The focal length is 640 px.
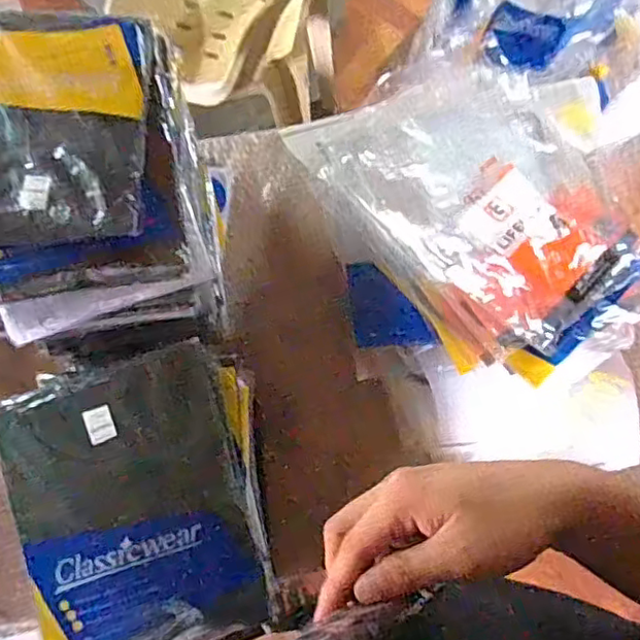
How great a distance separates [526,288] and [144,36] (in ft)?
1.555

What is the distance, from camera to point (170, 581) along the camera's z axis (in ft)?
1.992

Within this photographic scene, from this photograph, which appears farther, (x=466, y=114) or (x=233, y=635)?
(x=466, y=114)

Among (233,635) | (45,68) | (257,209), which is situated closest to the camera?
(233,635)

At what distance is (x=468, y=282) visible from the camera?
67.2 cm

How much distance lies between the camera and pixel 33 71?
2.200 feet

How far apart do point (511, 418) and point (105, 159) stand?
1.896ft

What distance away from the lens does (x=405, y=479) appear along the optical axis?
0.313 metres

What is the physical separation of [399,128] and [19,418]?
506mm

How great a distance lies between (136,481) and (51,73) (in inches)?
16.55

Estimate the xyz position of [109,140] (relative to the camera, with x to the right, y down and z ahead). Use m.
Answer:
(-0.203, -0.172, 0.635)

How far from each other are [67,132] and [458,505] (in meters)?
0.543

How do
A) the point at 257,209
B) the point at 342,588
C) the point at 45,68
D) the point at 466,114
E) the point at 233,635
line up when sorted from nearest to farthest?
1. the point at 342,588
2. the point at 233,635
3. the point at 45,68
4. the point at 466,114
5. the point at 257,209

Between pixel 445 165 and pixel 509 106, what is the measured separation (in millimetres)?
118

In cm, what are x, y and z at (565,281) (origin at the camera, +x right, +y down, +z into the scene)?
(25.8, -3.9, 66.6)

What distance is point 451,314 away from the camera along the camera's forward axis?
677 mm

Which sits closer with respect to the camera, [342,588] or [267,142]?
[342,588]

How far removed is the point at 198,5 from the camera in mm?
1363

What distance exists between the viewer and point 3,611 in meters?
0.844

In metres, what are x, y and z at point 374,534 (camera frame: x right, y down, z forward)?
(0.027, 0.106, 0.304)

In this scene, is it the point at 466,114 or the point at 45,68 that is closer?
the point at 45,68

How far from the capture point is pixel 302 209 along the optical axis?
37.76 inches

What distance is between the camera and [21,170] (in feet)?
2.098
